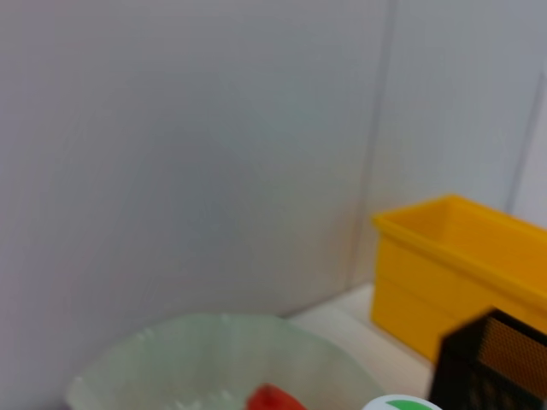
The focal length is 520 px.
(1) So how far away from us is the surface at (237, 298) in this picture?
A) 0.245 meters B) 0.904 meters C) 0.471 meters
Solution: C
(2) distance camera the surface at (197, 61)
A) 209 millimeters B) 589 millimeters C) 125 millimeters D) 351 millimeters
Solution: D
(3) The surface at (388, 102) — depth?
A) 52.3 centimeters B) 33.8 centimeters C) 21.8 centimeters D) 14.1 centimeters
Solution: A
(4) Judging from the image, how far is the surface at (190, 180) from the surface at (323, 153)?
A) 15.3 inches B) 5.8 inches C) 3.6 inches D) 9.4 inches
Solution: B
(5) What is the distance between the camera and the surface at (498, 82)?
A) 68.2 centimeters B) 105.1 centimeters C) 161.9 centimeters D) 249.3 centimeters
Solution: A
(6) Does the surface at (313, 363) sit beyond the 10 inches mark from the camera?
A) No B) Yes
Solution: B
